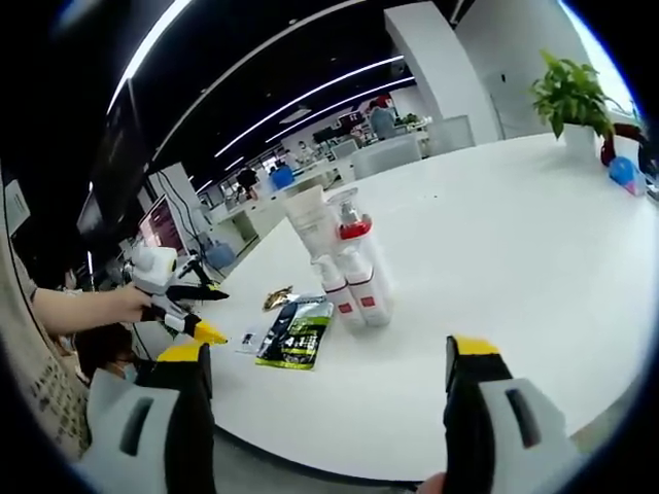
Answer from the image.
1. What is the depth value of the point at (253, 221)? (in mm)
about 3110 millimetres
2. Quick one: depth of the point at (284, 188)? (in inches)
about 109.9 inches
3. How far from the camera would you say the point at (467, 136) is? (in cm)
about 136.5 centimetres
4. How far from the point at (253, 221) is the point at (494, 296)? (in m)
about 3.216 metres
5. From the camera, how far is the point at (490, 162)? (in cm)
about 57.5 centimetres
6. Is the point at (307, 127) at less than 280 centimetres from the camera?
no
